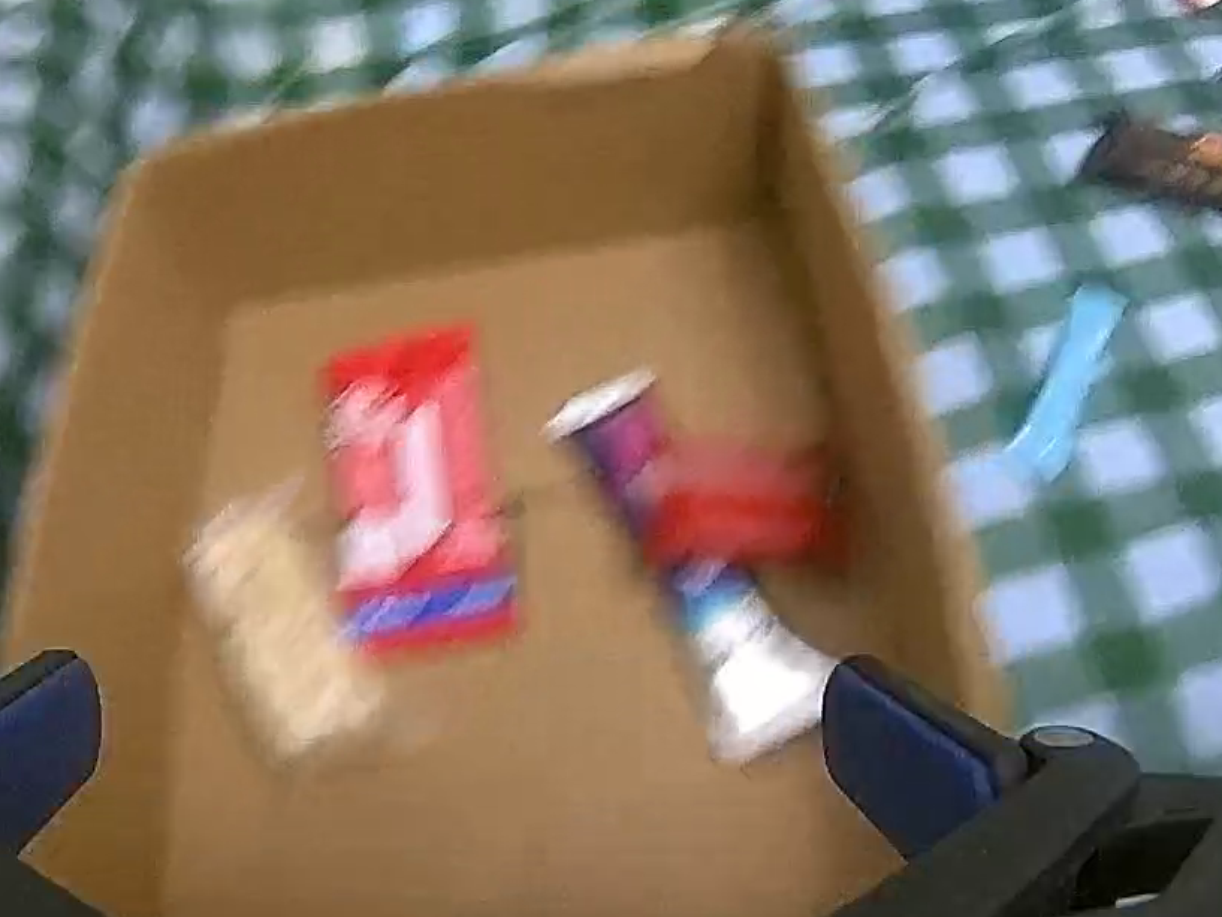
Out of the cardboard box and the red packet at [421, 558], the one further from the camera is the cardboard box.
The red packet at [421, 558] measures 6.1 centimetres across.
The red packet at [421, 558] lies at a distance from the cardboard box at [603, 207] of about 17.5 centimetres.
